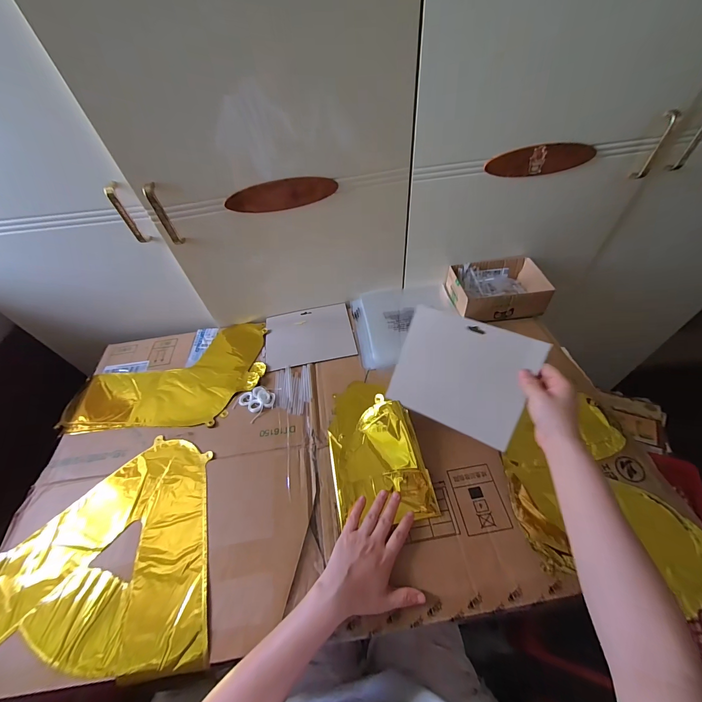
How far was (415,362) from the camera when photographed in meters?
0.50

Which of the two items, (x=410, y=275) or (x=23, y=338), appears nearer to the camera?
(x=410, y=275)

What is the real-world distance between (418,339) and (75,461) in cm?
66.3

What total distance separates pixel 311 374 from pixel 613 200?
0.72 meters

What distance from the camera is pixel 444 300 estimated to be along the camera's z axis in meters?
0.74

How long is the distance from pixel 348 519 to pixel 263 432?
0.21 meters

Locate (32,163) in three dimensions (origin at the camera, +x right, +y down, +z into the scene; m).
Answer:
(-1.061, -0.625, 1.005)

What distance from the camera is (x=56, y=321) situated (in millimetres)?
836

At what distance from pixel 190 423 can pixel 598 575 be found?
2.063 ft

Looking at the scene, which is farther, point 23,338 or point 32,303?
point 23,338

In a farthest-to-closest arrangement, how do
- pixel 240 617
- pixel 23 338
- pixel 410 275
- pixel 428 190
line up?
pixel 23 338, pixel 410 275, pixel 428 190, pixel 240 617

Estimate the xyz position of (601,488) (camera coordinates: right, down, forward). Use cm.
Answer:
(27.6, 15.1, 33.2)

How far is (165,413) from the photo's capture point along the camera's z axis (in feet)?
1.94

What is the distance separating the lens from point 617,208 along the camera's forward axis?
2.078 ft

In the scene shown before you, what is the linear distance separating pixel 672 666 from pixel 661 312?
1.21 metres

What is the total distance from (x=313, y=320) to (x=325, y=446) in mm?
309

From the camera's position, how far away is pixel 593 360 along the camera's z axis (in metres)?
1.31

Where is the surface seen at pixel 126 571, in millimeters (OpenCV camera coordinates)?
(-324, 318, 435)

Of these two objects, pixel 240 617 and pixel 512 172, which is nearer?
pixel 240 617

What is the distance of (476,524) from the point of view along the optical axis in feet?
1.43

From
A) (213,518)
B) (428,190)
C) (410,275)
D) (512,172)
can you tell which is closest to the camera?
(213,518)

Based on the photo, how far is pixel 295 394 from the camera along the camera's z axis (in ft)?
1.94

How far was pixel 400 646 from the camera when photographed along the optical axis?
47.3 cm
